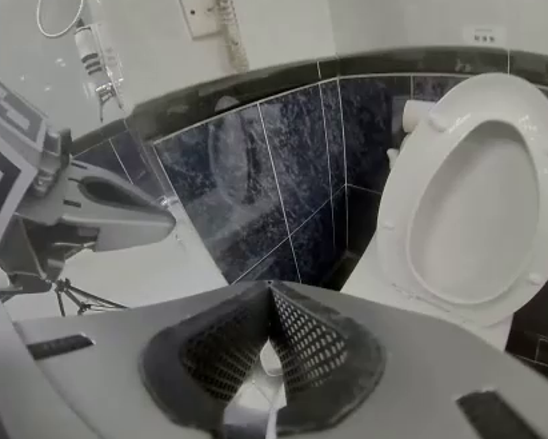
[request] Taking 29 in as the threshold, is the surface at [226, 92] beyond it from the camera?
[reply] nope
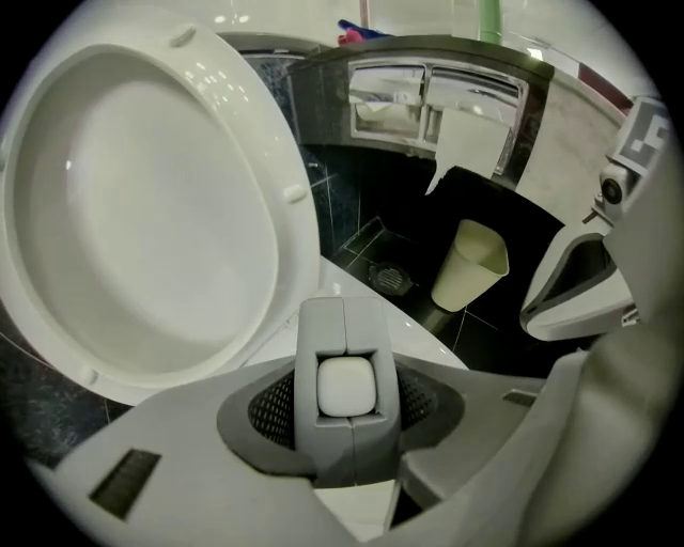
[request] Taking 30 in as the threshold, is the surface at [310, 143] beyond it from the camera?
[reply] nope
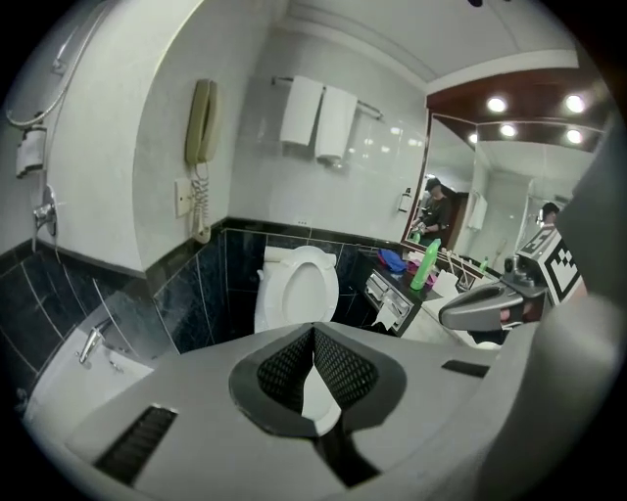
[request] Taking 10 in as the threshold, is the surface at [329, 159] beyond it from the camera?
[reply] yep
